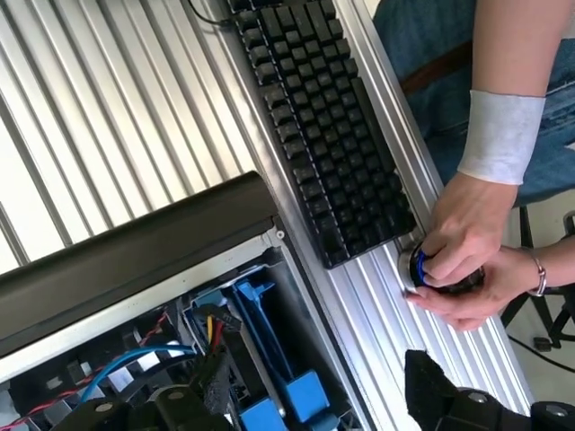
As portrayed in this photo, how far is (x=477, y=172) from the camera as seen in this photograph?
0.361 metres

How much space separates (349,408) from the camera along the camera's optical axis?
23.2 centimetres

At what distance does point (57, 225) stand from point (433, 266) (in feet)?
1.251

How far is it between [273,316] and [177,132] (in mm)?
222

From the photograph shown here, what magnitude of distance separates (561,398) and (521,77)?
174.8cm

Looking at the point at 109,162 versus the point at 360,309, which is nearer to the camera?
the point at 109,162

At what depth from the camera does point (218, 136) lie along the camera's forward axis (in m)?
0.380

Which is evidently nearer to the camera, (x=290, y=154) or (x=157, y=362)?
(x=157, y=362)

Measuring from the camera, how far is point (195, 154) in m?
0.372

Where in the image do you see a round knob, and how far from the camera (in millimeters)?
(422,268), 400 millimeters

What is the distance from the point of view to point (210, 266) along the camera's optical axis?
200mm

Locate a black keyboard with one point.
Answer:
(332, 135)

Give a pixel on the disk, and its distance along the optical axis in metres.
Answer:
(260, 305), 0.243 metres

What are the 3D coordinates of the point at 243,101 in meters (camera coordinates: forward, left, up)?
(0.391, 0.049, 0.132)

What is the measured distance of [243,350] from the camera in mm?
218

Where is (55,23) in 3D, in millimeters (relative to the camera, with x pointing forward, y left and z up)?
(344, 228, 193)

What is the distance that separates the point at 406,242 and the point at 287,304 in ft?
0.759

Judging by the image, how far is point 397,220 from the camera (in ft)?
1.314

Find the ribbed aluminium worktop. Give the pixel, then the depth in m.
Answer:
(108, 108), 0.351 m

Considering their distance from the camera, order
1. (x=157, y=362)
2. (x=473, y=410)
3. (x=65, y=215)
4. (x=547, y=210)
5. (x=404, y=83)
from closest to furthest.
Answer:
(x=473, y=410) < (x=157, y=362) < (x=65, y=215) < (x=404, y=83) < (x=547, y=210)

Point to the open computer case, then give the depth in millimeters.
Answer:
(135, 251), 189 millimeters

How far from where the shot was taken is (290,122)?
0.372m
